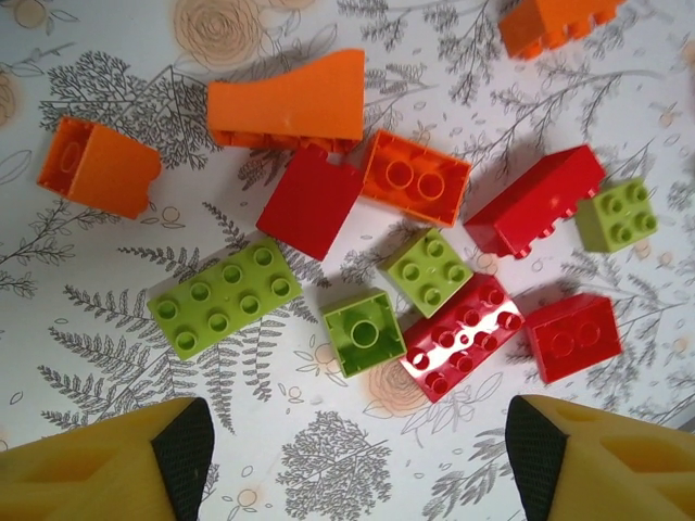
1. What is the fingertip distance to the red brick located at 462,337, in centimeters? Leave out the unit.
12.5
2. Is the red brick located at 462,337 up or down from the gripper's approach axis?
down
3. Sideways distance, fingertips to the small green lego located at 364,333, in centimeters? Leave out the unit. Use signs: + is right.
0.4
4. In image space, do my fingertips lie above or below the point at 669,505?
above
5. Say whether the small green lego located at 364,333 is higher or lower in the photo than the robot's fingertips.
higher
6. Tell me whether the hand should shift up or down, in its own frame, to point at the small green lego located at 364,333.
down
